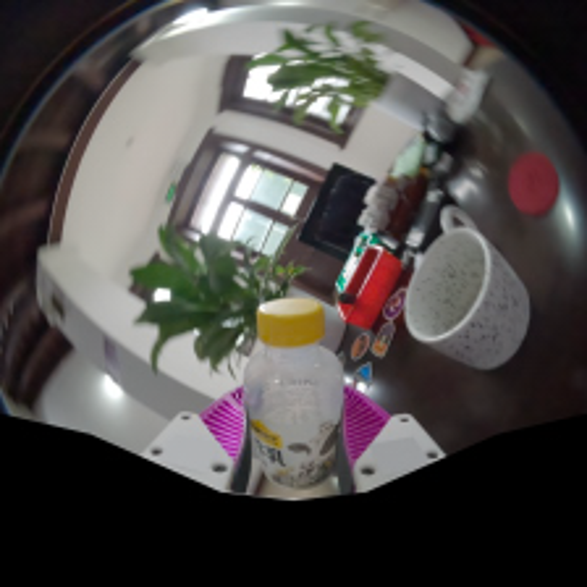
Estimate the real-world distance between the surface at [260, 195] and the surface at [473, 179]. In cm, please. 360.0 centimeters
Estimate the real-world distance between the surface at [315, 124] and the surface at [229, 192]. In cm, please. 176.5 centimeters
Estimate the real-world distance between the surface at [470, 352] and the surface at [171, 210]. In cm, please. 386.9 centimeters
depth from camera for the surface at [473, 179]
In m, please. 0.218 meters
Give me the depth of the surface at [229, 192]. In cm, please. 340.3 centimeters
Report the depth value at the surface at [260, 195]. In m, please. 3.436 meters
